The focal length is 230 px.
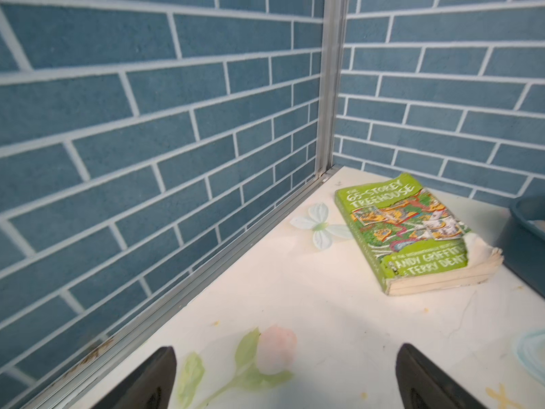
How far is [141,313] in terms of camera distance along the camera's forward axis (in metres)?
0.31

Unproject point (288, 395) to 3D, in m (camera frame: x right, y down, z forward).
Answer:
(0.013, 0.149, 0.181)

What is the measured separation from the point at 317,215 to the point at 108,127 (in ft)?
0.97

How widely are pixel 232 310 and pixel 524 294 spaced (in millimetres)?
337

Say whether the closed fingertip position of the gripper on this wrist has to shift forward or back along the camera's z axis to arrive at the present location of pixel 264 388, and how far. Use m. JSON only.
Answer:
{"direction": "forward", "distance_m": 0.095}

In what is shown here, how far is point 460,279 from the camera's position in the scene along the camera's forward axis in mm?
247

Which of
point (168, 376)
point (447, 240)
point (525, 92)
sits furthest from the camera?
point (525, 92)

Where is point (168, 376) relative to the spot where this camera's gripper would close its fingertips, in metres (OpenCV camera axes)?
(-0.044, 0.004, -0.007)

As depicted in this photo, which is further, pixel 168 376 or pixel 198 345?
pixel 198 345

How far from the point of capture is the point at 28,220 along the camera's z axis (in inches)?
7.89

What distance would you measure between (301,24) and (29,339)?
0.52 metres

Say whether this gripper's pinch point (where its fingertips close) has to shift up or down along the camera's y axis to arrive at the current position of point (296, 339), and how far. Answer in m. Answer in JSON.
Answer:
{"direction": "down", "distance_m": 0.069}

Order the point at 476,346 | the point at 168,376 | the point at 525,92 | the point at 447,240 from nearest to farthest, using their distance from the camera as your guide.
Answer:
the point at 168,376 → the point at 476,346 → the point at 447,240 → the point at 525,92

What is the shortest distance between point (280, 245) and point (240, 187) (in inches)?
4.88

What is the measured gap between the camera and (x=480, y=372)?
0.19 m

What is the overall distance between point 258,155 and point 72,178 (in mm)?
255

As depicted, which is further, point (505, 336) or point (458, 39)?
point (458, 39)

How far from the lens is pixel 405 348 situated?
0.267ft

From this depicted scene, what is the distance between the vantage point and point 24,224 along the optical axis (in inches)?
7.83

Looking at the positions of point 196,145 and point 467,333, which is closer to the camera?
point 467,333

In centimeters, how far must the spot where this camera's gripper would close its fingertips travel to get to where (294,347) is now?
14.1

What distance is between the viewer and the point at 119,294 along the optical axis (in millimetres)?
281

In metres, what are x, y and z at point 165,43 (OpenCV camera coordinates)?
(-0.105, -0.149, 0.242)

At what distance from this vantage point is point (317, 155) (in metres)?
0.56

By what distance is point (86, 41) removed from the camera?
7.80 inches

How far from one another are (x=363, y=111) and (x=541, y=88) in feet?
0.82

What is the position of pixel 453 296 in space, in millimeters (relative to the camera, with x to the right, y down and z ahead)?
(211, 100, 249)
